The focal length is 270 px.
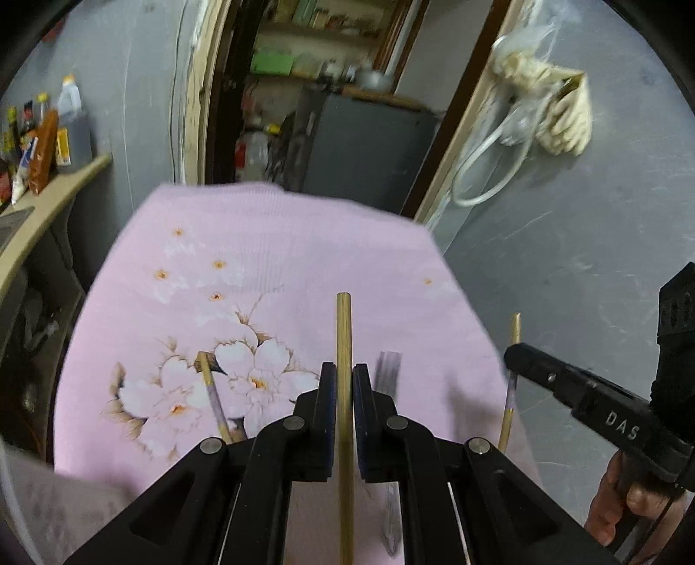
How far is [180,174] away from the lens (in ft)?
1.724

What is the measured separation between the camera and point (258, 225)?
1.058 ft

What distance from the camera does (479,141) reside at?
590 mm

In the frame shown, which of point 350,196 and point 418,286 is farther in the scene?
point 350,196

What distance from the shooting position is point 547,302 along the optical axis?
0.520m

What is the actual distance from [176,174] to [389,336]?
25.08 inches

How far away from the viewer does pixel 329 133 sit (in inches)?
33.07

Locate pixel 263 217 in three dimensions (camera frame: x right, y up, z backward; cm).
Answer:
(-10.6, 11.3, -33.2)

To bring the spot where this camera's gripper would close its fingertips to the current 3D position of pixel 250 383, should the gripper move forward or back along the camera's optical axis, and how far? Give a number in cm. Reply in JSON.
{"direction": "forward", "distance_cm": 7.6}

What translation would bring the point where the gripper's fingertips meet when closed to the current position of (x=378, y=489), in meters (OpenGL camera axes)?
(0.028, -0.114, -0.045)

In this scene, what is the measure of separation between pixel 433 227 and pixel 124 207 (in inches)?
37.64

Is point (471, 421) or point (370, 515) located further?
point (471, 421)

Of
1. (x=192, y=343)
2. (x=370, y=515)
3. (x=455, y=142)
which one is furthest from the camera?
(x=455, y=142)

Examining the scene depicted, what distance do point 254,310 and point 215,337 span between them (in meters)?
0.047

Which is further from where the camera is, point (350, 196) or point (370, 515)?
point (350, 196)

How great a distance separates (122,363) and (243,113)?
164.6 centimetres

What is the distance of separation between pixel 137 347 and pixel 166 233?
0.493ft

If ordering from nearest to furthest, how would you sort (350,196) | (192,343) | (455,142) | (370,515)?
(370,515) → (192,343) → (455,142) → (350,196)

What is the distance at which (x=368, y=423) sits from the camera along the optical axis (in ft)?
0.267

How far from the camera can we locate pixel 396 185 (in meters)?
1.101

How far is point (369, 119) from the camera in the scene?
830 millimetres

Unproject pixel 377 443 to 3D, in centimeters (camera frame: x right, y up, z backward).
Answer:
(1.1, -4.4, -7.5)

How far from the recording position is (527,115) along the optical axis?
395 mm

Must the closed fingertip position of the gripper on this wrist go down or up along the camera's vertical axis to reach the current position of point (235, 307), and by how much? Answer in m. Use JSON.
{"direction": "up", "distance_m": 0.030}

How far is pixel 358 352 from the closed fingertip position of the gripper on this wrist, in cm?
12.7

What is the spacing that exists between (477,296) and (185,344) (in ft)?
2.598

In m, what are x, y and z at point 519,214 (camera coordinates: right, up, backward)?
(0.484, 0.244, -0.591)
